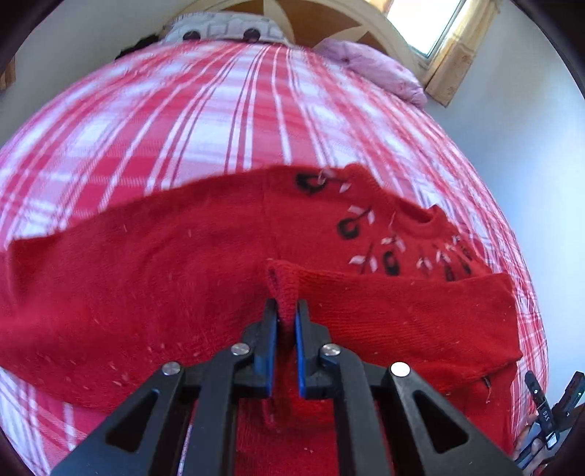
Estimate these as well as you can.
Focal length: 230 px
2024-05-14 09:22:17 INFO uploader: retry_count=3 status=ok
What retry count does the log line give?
3
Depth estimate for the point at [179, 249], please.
Its depth is about 13.7 cm.
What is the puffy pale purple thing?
A pillow
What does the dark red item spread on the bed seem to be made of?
It seems to be made of soft fabric.
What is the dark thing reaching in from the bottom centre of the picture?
A robot gripper
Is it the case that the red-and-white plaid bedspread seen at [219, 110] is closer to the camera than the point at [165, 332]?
no
